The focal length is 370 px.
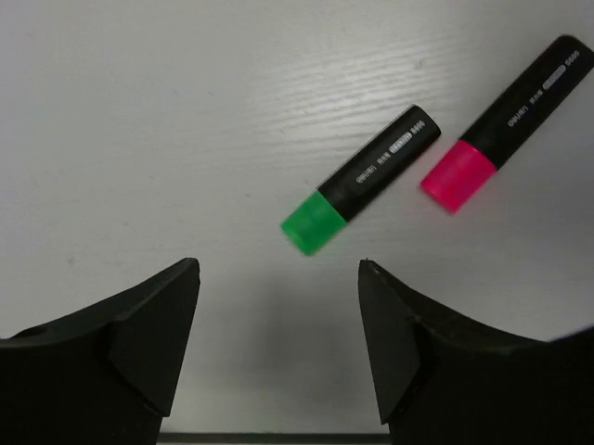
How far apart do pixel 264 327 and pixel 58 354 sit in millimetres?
187

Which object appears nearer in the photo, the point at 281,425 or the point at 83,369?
the point at 83,369

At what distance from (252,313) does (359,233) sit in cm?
8.8

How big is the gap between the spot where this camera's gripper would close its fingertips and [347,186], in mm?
79

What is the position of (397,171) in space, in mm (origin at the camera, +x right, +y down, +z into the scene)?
(61, -31, 207)

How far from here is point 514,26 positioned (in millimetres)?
196

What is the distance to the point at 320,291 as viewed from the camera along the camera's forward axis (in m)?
0.232

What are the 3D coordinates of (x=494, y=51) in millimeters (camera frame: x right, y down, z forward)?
(113, -96, 199)

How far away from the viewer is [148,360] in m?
0.100

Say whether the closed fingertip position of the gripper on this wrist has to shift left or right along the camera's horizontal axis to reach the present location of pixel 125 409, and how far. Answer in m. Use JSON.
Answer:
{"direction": "left", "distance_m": 0.034}

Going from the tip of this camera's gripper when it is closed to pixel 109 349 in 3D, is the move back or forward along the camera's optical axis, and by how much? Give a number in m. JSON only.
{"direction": "back", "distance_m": 0.071}

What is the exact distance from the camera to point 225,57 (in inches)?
8.96

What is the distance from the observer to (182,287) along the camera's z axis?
0.129m

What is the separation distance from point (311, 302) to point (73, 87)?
0.721 ft

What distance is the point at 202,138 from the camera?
236 mm

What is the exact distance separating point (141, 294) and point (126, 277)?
17.3cm

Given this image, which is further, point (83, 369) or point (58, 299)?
point (58, 299)

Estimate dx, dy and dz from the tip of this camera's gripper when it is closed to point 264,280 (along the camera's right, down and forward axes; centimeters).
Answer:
(-1.2, 1.9, 8.9)

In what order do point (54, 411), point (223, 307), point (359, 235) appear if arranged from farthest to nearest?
point (223, 307)
point (359, 235)
point (54, 411)

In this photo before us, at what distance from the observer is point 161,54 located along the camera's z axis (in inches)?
9.27

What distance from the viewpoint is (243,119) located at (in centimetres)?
23.0

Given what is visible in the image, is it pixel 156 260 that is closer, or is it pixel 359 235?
pixel 359 235

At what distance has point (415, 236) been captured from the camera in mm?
217

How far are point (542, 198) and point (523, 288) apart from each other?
0.172 feet

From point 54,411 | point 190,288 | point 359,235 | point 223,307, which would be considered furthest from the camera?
point 223,307

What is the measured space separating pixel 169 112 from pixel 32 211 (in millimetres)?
132

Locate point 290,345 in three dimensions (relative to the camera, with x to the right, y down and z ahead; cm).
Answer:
(0.0, 7.9, 24.0)
